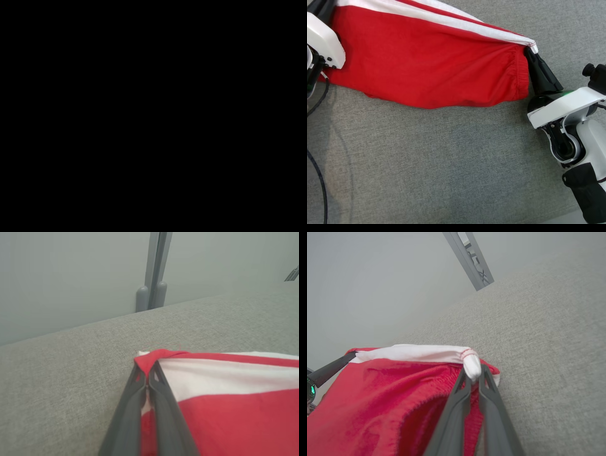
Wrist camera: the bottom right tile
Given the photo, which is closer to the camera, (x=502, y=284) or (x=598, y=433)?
(x=598, y=433)

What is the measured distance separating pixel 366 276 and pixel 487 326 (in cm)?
56.4

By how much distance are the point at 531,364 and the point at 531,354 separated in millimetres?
10

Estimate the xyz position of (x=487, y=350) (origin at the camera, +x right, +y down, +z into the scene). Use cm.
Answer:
(2.9, 0.6, 13.9)

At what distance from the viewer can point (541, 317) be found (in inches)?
5.08

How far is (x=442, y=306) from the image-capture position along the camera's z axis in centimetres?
61.7

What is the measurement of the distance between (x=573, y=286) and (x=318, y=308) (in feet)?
2.742

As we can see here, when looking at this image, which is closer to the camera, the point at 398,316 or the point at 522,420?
the point at 522,420

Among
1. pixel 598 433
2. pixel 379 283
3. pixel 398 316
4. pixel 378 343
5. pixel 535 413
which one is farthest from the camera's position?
pixel 378 343

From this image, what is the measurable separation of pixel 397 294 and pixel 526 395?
60.9 centimetres

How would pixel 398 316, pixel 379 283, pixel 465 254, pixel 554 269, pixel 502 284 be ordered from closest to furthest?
pixel 554 269
pixel 502 284
pixel 465 254
pixel 379 283
pixel 398 316

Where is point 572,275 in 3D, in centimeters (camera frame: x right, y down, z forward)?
(11.7, -7.0, 14.7)

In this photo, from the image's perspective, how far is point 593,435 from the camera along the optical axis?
0.060m

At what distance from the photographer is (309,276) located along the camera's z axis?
0.578 metres

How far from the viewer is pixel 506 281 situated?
22.5 cm

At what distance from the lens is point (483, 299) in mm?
228

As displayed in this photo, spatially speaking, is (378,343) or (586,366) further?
(378,343)

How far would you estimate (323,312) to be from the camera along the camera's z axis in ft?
2.185

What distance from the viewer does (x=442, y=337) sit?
0.206 meters

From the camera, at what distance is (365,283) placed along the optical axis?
1.919ft

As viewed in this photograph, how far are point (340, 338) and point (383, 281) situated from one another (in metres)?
0.380

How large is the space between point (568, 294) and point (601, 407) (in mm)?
105

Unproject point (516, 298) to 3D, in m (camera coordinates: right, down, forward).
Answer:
(0.069, -0.053, 0.175)
